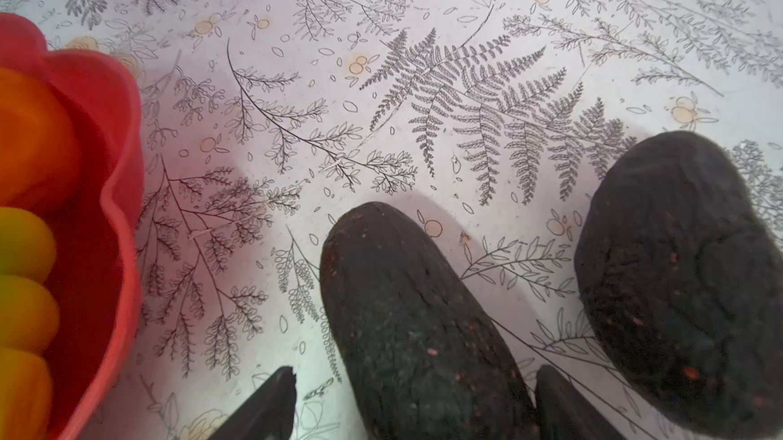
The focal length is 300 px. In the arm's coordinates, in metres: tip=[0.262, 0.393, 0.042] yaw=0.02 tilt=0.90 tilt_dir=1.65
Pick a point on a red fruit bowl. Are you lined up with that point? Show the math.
Red fruit bowl: pixel (92, 282)
Where the gripper would land if lowered vertically: (411, 384)
Offset right in the image ≈ -0.148 m
Offset up in the image ≈ 0.037 m
Image right, in the arm's axes = (cos(yaw), sin(yaw)) = (cos(0.02), sin(0.02)) = (1.000, 0.020)
Image up, in the arm's axes = (-sin(yaw), cos(yaw)) = (-0.020, 1.000)
Move = offset right * image right + offset up * image up = -0.148 * (1.000, 0.020) + 0.037 * (-0.020, 1.000) = (-0.149, 0.034) m
Goal = tip + move = (0.262, 0.393) + (-0.149, 0.034) = (0.113, 0.427) m
Length of the move = sqrt((-0.149)^2 + 0.034^2) = 0.153 m
Lined up (within 0.02 m)? 0.153 >= 0.02, so no
